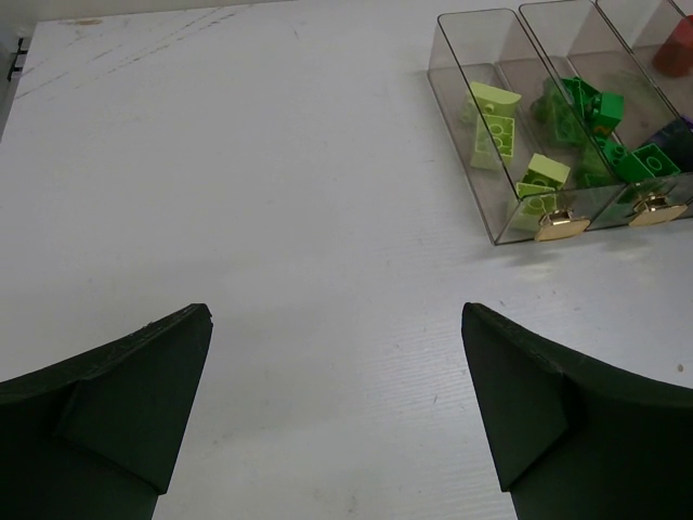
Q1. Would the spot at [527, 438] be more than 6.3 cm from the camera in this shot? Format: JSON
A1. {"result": true}

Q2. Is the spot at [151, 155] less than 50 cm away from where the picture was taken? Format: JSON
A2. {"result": true}

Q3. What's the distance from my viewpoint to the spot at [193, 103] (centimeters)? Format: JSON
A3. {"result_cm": 42.3}

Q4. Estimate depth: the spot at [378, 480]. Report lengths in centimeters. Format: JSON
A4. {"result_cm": 26.6}

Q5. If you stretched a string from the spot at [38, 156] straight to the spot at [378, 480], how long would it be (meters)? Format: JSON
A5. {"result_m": 0.407}

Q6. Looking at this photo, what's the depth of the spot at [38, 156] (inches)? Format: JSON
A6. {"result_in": 15.3}

